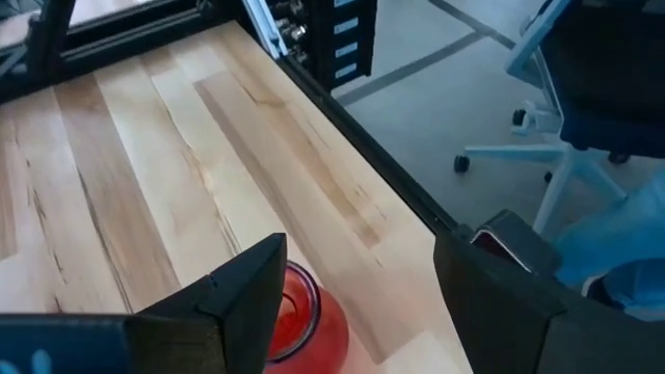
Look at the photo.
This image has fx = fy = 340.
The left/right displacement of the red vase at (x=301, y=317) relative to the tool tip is one inch to the left.
